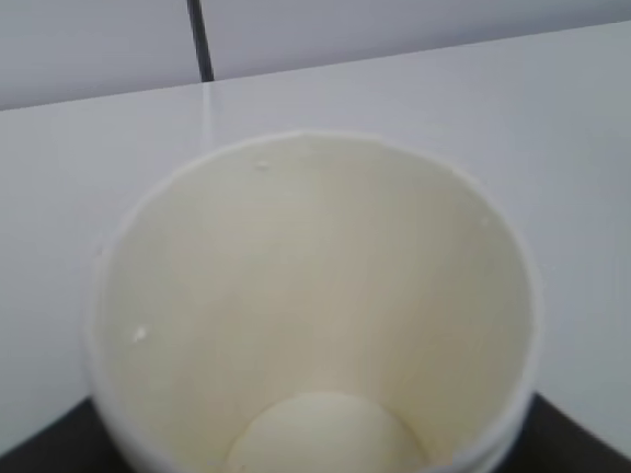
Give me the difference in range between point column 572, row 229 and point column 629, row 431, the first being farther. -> Relative to point column 629, row 431, point column 572, row 229 is further back by 5.7cm.
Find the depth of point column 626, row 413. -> The camera sees point column 626, row 413 at a depth of 15.8cm.
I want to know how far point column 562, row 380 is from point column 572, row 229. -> The straight-line distance between point column 562, row 380 and point column 572, row 229 is 7.0cm.
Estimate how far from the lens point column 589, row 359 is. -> From where the picture was taken, point column 589, row 359 is about 17.1cm away.
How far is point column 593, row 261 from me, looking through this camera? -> Point column 593, row 261 appears at a camera distance of 20.0cm.
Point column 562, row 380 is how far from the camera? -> The depth of point column 562, row 380 is 16.5cm.
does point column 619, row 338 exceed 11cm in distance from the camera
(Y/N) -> Y
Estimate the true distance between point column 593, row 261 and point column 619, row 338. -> Point column 619, row 338 lies at a distance from point column 593, row 261 of about 3.4cm.
